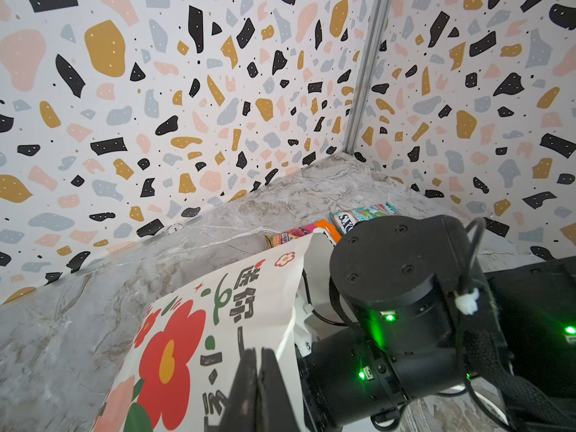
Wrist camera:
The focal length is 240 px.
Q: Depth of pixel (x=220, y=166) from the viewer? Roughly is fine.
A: 58 centimeters
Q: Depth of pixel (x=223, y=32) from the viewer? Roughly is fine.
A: 45 centimeters
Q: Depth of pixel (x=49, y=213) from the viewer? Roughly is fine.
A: 38 centimeters
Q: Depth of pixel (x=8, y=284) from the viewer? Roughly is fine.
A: 39 centimeters
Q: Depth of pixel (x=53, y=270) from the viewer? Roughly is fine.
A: 43 centimeters
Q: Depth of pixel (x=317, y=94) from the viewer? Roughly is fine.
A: 67 centimeters
